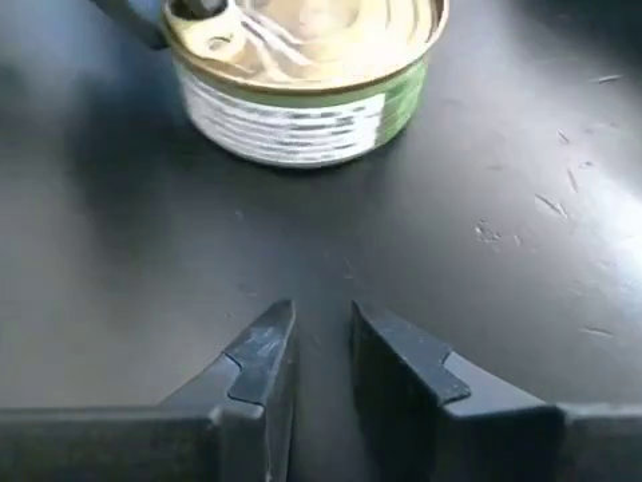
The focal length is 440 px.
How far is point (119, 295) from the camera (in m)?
0.115
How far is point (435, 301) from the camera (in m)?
0.113
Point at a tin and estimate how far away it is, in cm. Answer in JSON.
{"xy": [306, 67], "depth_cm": 11.6}
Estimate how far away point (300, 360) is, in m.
0.106
